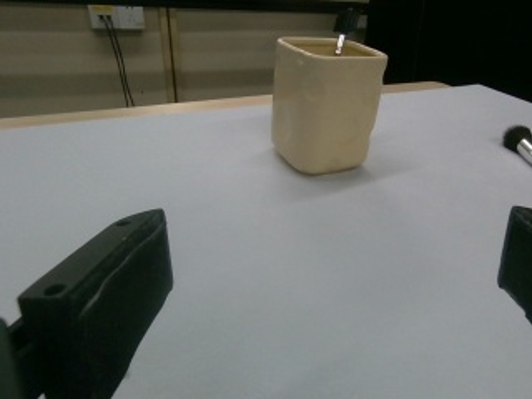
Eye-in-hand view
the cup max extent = 13.4 centimeters
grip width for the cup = 9.4 centimeters
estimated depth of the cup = 28.9 centimeters
